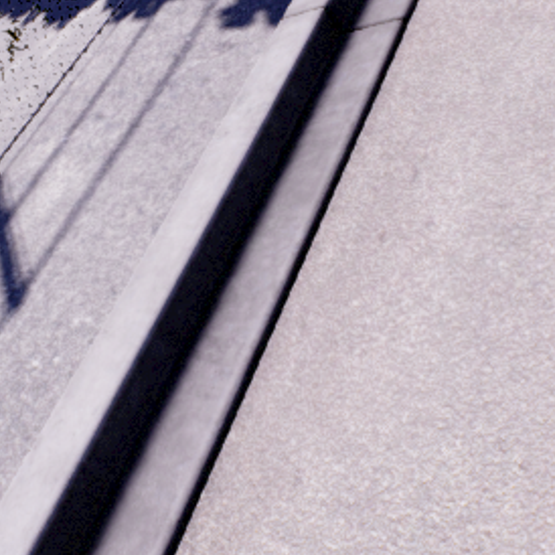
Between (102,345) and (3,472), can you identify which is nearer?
(102,345)

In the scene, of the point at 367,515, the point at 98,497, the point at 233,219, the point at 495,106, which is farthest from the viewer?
the point at 233,219

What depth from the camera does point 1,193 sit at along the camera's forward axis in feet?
17.4

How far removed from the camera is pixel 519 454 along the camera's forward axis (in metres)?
2.12

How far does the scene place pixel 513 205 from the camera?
103 inches

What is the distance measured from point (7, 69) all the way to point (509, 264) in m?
7.54

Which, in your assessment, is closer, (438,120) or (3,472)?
(438,120)

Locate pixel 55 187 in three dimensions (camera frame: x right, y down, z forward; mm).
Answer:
(-1791, -725, 4971)

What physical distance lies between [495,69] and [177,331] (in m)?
1.89

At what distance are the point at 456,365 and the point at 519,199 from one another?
0.71m

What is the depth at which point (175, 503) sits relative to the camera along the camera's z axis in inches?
100

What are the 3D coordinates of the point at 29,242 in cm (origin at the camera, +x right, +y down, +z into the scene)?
(-188, -27, 468)

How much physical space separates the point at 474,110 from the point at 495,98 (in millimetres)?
96

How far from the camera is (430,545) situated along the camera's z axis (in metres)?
2.11

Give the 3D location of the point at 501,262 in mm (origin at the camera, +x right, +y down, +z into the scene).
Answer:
(771, -80, 2503)

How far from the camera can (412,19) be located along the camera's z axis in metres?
3.69

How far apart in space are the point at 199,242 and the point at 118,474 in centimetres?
106

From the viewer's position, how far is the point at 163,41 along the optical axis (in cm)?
560

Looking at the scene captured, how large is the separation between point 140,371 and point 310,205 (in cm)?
109

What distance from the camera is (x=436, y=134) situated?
3045 millimetres

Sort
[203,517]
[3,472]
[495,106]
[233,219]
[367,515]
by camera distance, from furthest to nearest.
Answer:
[3,472]
[233,219]
[495,106]
[203,517]
[367,515]

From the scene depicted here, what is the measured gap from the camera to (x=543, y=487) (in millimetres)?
2044

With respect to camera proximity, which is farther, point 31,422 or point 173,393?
point 31,422
